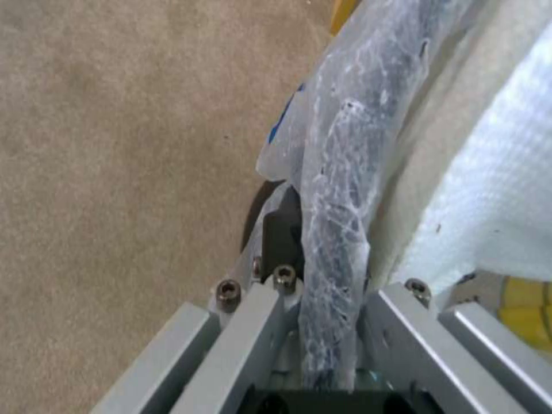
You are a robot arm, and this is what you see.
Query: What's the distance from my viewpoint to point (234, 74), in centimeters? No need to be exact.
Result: 51 cm, roughly.
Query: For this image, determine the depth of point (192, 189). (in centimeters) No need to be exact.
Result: Its depth is about 44 cm.
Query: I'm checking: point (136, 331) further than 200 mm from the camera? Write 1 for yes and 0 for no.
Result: 1
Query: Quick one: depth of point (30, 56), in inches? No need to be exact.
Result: It's about 17 in away.
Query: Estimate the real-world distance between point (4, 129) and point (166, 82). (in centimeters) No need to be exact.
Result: 23 cm or so.
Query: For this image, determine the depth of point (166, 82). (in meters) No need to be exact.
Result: Maybe 0.47 m.
